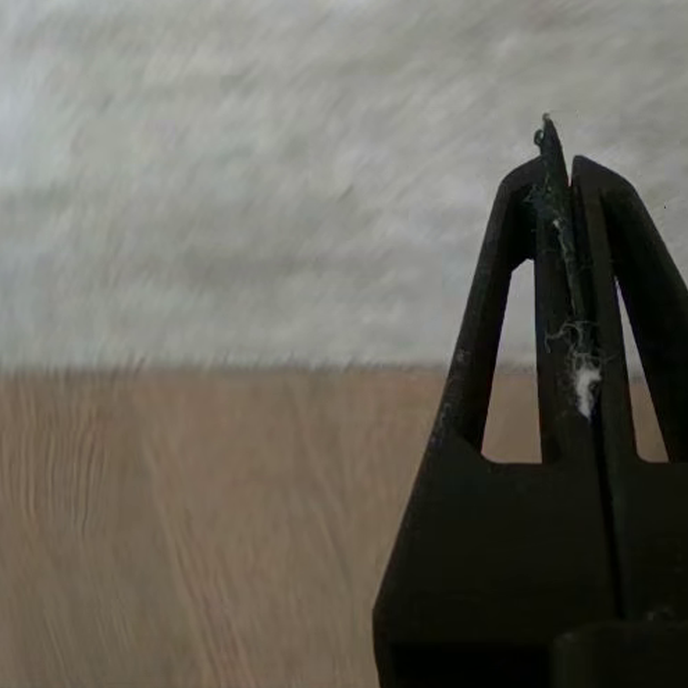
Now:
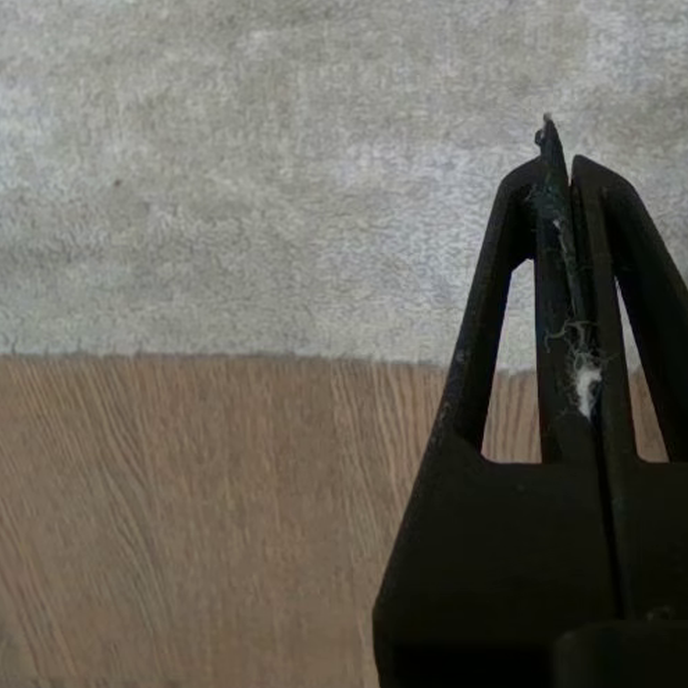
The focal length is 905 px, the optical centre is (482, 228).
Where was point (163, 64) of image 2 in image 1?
[406, 72]
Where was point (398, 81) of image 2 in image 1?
[644, 86]
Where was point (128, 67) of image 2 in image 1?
[370, 75]
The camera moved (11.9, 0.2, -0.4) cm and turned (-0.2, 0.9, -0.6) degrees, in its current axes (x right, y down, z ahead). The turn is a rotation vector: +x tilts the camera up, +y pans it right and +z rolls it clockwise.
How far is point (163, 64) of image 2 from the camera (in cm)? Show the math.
In image 1: (406, 72)
Lens distortion: small
Without the rotation = (406, 72) rotated by (0.2, -0.9, 0.6) degrees = (393, 68)
Disparity in x = 393 - 163 = 230 px
Pixels from centre = 393 - 482 = -89 px
Depth = (focal length * move right - pixels from centre * move ahead) / disparity = (905 * 11.9 - (-89) * (-0.4)) / 230 = (10769.5 - 35.6) / 230 = 10733.9 / 230 = 46.7 cm
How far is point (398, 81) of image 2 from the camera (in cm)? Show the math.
In image 1: (644, 86)
Lens distortion: small
Without the rotation = (644, 86) rotated by (0.2, -0.9, 0.6) degrees = (631, 85)
Disparity in x = 631 - 398 = 233 px
Pixels from centre = 631 - 482 = 149 px
Depth = (focal length * move right - pixels from centre * move ahead) / disparity = (905 * 11.9 - 149 * (-0.4)) / 233 = (10769.5 - (-59.6)) / 233 = 10829.1 / 233 = 46.5 cm
